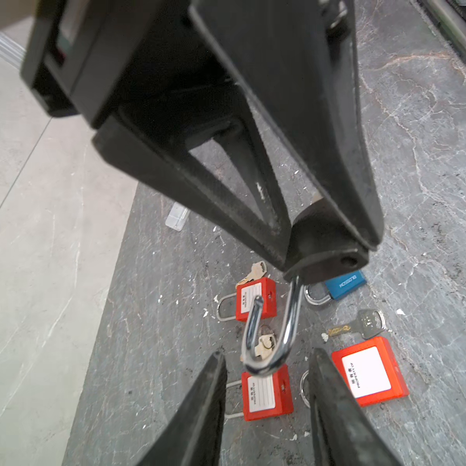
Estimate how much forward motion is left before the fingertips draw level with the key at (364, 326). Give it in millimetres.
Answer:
roughly 105 millimetres
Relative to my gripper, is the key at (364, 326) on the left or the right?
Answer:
right
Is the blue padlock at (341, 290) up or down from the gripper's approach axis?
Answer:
down
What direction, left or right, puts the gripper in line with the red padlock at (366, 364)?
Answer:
right
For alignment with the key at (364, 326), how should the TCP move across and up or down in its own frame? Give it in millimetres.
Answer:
right 88 millimetres; down 93 millimetres
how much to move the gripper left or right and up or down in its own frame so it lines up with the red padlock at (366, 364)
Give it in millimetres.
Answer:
right 79 millimetres; down 96 millimetres
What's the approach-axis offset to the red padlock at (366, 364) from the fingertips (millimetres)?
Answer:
roughly 72 millimetres
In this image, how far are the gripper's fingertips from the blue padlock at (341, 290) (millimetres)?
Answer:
roughly 167 millimetres
